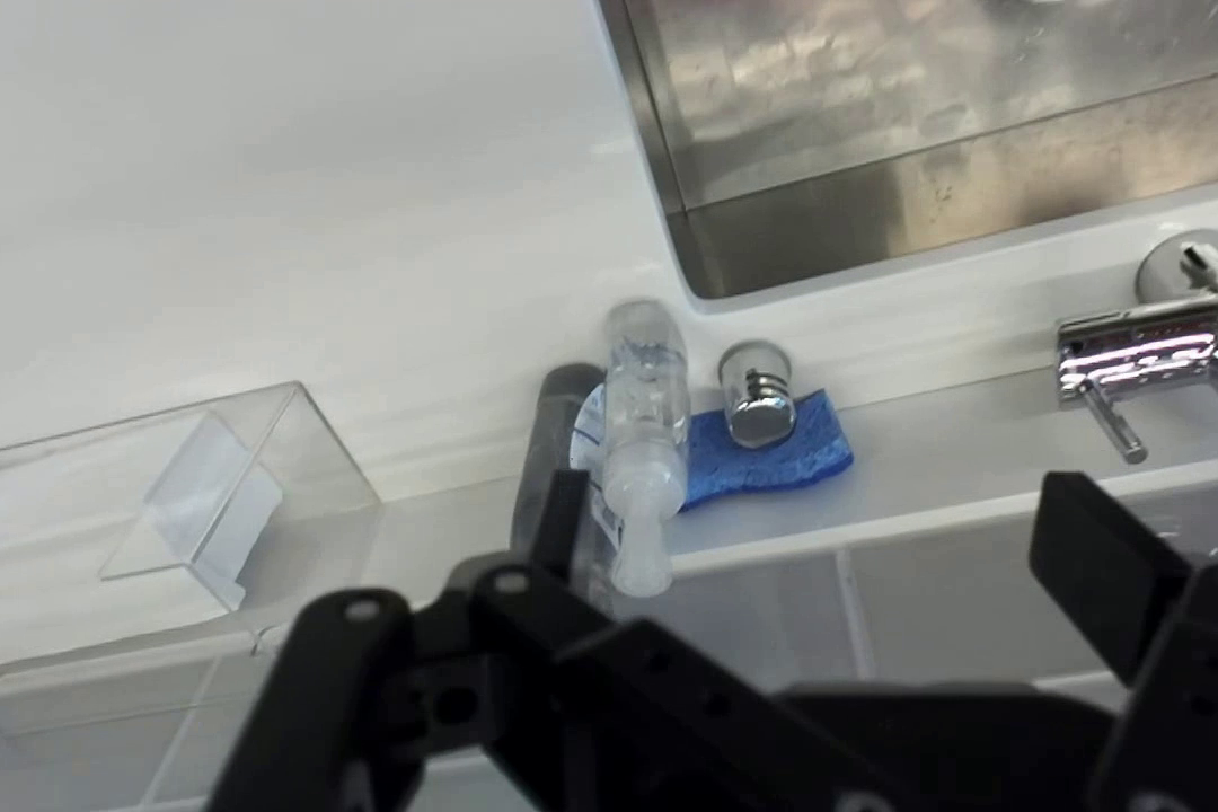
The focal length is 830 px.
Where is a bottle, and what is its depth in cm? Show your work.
Position in the image: (646, 385)
Edge pixels: (607, 447), (686, 450)
Span in pixels = √((686 - 607)² + (450 - 447)²) = 79 px
True span ≈ 4.0 cm
Distance from the camera = focal length × true span / span in pixels = 830 × 4.0 / 79 = 42.0 cm
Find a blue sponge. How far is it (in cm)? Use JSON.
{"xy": [732, 469], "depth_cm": 48.7}
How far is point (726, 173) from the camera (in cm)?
45.2
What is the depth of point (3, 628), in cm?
52.2
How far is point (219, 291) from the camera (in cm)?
49.3
